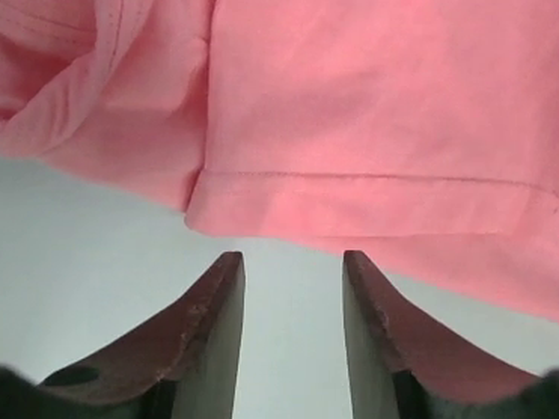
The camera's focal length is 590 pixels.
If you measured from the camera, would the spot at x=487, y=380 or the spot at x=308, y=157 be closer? The spot at x=487, y=380
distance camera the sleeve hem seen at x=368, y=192 22.0 centimetres
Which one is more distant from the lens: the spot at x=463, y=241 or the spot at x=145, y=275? The spot at x=463, y=241
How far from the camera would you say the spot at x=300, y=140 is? 19.9 centimetres
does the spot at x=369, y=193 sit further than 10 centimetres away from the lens Yes
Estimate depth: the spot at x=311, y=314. 23.1 centimetres
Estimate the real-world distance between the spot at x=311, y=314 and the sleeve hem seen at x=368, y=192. 5.3 centimetres
